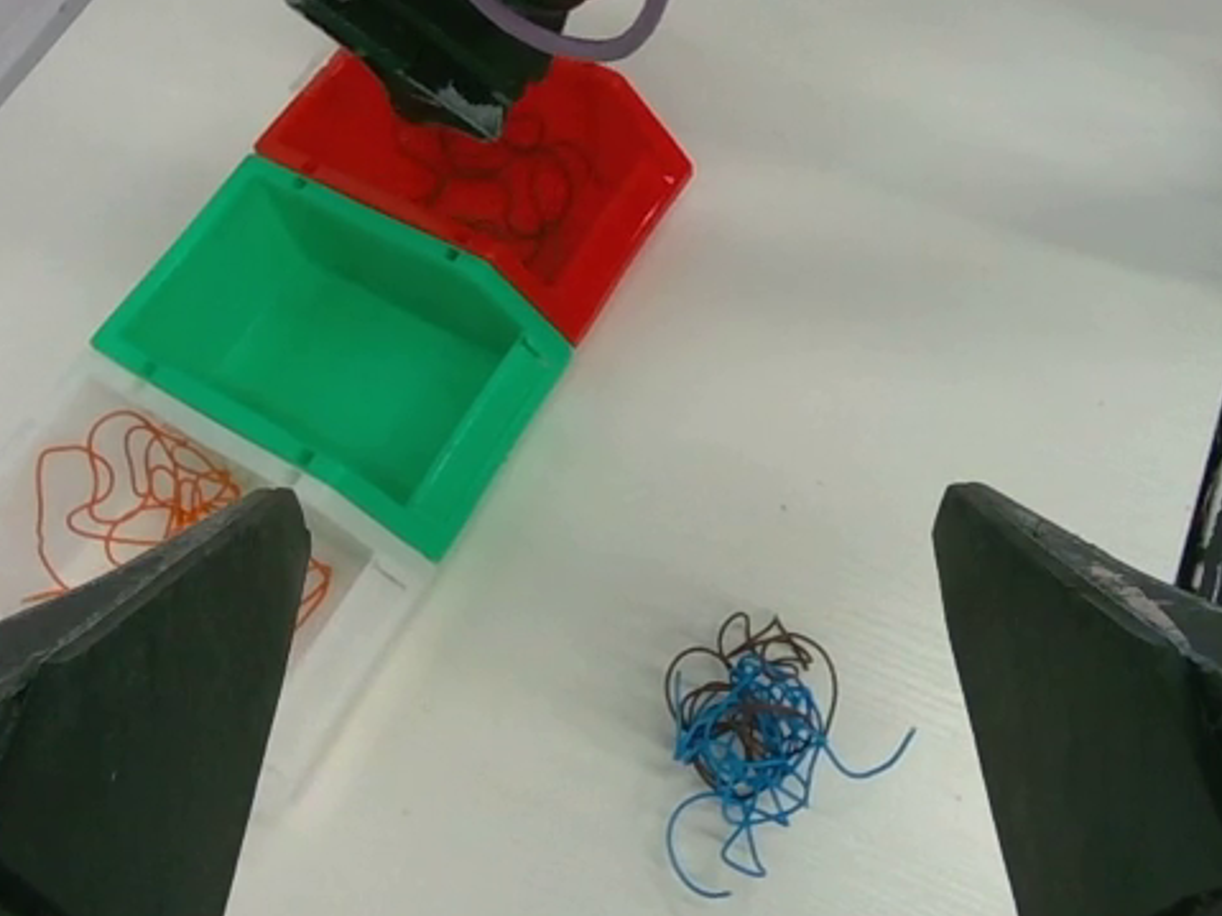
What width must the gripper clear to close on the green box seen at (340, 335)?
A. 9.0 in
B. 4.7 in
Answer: B. 4.7 in
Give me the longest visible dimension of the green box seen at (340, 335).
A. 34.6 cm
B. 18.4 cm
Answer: B. 18.4 cm
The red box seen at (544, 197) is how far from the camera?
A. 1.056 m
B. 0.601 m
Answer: B. 0.601 m
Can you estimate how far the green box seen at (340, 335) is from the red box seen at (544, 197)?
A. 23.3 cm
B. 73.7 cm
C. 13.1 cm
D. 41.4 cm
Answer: C. 13.1 cm
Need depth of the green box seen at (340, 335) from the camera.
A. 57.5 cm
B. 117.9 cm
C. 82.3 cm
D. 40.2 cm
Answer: A. 57.5 cm
